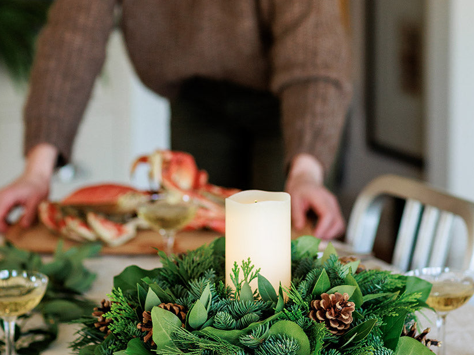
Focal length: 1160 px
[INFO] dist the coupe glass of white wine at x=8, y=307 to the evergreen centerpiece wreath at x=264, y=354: 0.5 m.
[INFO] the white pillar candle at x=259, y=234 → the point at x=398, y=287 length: 0.2 m.
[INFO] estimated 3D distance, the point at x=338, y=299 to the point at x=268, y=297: 0.1 m.
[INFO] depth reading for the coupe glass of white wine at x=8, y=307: 1.7 m.
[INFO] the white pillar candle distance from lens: 1.4 m.
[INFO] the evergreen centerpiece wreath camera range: 1.3 m.
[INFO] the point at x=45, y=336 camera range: 1.8 m.
